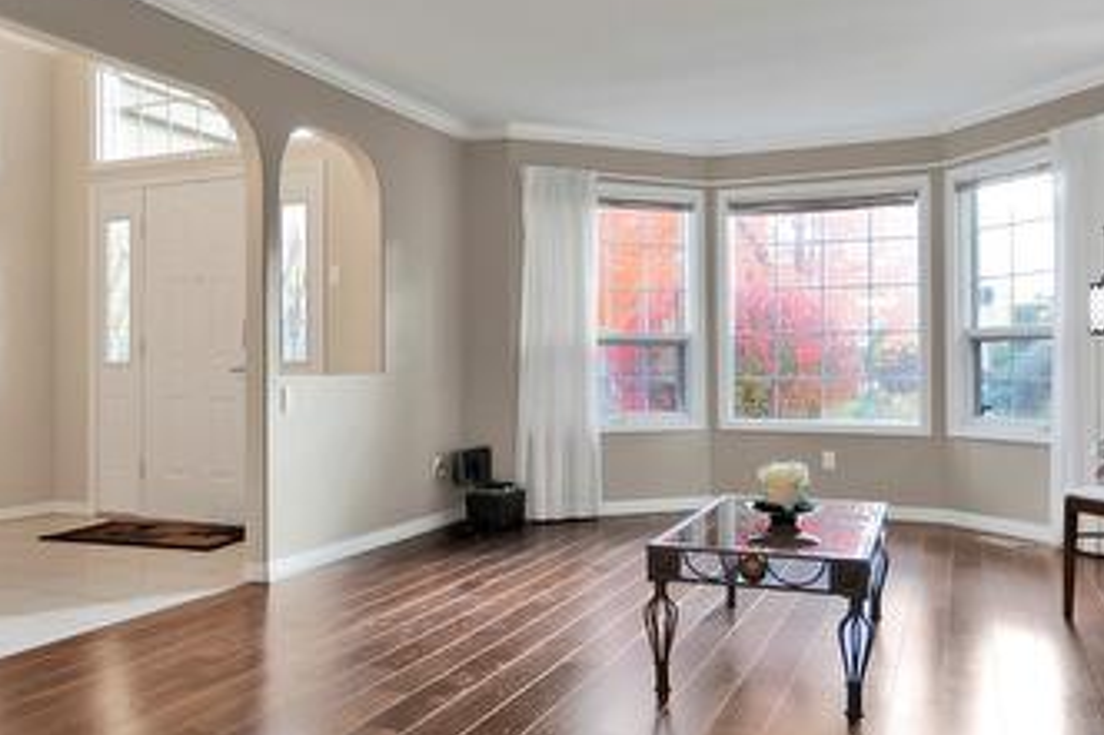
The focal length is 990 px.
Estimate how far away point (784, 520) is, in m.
3.44
